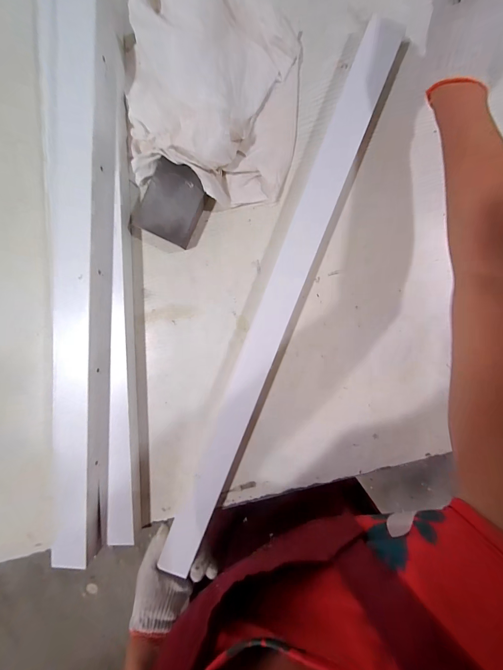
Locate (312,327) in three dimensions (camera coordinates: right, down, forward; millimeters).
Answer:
(87, -12, 392)

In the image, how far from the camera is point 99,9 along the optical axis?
1.021 feet

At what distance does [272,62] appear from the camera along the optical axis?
0.34 metres

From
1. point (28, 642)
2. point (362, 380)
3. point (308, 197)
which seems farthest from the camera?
point (28, 642)

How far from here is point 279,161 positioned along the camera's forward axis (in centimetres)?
36.5

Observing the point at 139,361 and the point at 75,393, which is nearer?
the point at 75,393

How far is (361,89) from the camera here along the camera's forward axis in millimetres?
326

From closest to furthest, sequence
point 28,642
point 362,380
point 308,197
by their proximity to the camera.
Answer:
point 308,197
point 362,380
point 28,642

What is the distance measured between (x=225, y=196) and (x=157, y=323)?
0.20 metres

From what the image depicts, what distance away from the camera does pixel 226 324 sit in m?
0.40

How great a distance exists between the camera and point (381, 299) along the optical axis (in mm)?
382

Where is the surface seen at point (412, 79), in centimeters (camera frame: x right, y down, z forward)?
(21.4, -34.0, 34.4)

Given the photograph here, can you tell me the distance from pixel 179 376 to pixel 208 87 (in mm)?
363

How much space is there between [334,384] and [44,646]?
7.864 feet

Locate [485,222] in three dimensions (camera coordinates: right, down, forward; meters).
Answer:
(0.219, -0.106, 0.246)

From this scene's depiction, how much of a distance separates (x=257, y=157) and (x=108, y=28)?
0.23m

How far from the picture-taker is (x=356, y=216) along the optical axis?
1.212 ft

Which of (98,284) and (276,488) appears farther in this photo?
(276,488)

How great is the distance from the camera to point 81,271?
34.3 centimetres

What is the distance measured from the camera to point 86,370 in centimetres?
36.1

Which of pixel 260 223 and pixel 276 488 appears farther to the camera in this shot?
pixel 276 488

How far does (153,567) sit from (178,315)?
14.10 inches

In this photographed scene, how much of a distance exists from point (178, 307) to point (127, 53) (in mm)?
341
